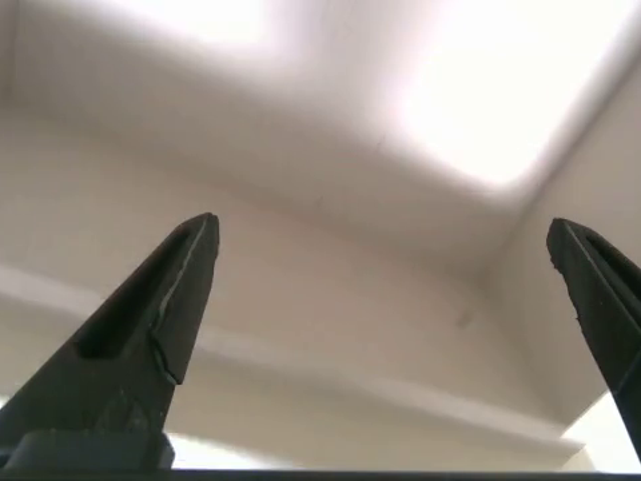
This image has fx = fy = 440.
Who's closer to the camera, the spot at x=94, y=36 or the spot at x=626, y=209?
[1] the spot at x=94, y=36 [2] the spot at x=626, y=209
=> [2]
i need the depth for the spot at x=7, y=349
[1] 0.274 m [2] 0.112 m [3] 0.427 m [4] 0.175 m
=> [4]
Estimate the distance between the camera and the spot at x=389, y=135.
[1] 0.153 m [2] 0.487 m [3] 0.273 m
=> [3]
Camera-to-spot at x=314, y=237 range?
[1] 0.571 m [2] 2.133 m [3] 0.295 m [4] 1.104 m
=> [3]
what is distance between the spot at x=94, y=36 and the spot at x=7, y=349
[1] 0.049 m [2] 0.167 m [3] 0.091 m
=> [2]
Tell me the distance from the viewpoint to the spot at x=104, y=321.
[1] 0.024 m [2] 0.037 m [3] 0.086 m [4] 0.056 m
=> [3]
